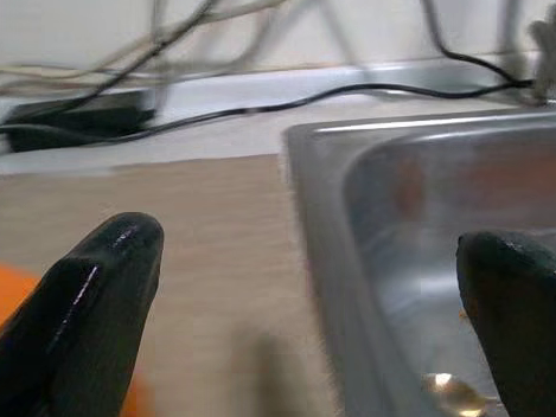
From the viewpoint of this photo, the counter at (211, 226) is 32 centimetres away.
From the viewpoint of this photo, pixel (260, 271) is 27 centimetres away.
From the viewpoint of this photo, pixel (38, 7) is 45 centimetres away.
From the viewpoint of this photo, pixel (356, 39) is 49 centimetres away.
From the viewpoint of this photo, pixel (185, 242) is 30 centimetres away.
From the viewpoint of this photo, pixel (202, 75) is 50 centimetres away.
